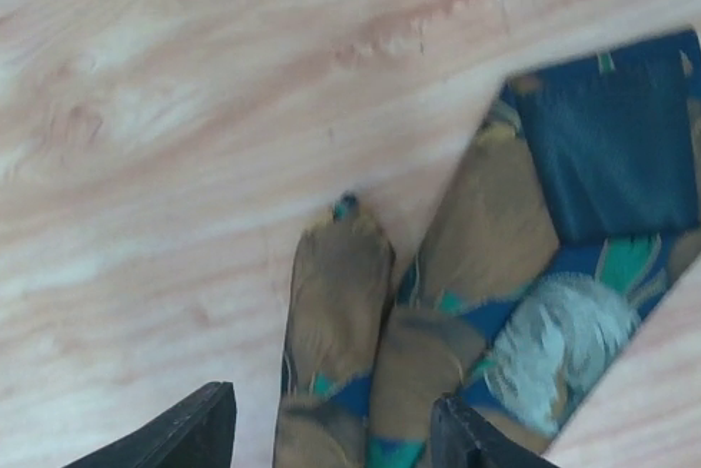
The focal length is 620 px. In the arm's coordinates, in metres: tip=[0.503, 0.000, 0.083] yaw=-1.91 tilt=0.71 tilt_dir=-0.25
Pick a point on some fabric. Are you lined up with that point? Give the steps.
Fabric: pixel (584, 209)
Where the gripper would land if it went straight down: (350, 352)
Gap right in the image ≈ 0.073 m
Gap up in the image ≈ 0.045 m
Image right, in the arm's axes = (cos(yaw), sin(yaw)) = (cos(-1.91), sin(-1.91)) = (-0.333, -0.943)
Image up, in the arm's axes = (-sin(yaw), cos(yaw)) = (0.943, -0.333)
Move = gap right × image right + gap up × image up = 0.073 × (-0.333, -0.943) + 0.045 × (0.943, -0.333) = (0.018, -0.084) m
New position = tip + move = (0.503, 0.000) + (0.018, -0.084) = (0.521, -0.084) m
Distance to move = √(0.018² + (-0.084)²) = 0.086 m
Lined up (within 0.02 m)? 0.086 ≥ 0.02, so no
